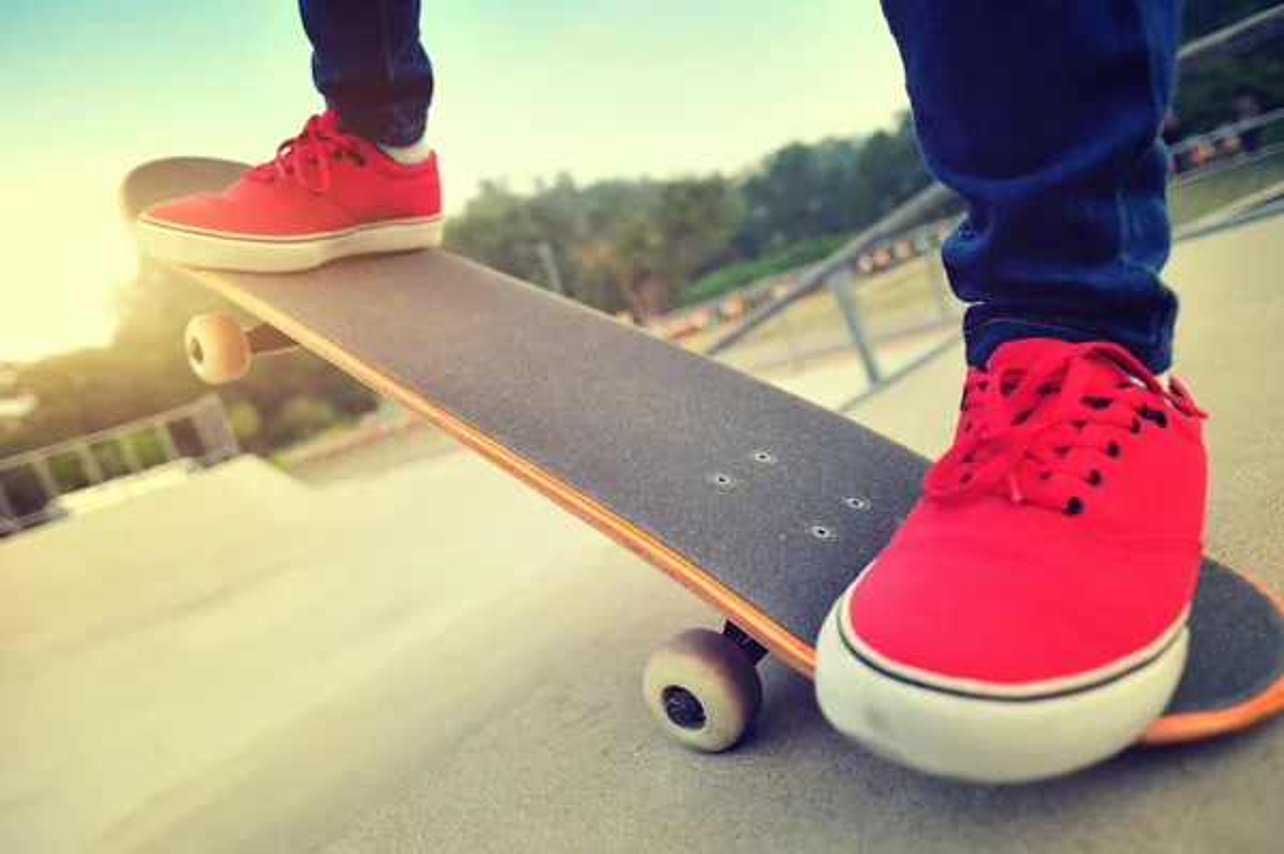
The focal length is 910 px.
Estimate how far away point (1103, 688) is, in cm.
26.0
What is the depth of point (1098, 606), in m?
0.27
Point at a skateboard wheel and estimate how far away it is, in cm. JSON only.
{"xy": [702, 690], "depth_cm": 38.6}
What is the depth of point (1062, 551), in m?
0.28
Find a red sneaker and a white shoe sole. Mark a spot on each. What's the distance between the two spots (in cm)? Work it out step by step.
Red sneaker: pixel (1030, 576), depth: about 27.9 cm
White shoe sole: pixel (991, 720), depth: about 25.5 cm
Difference in the image plane: about 4.2 cm
Depth difference = 27.9 - 25.5 = 2.4 cm
Straight-line distance = sqrt(difference in the image plane^2 + depth difference^2) = sqrt(4.2^2 + 2.4^2) = 4.8 cm
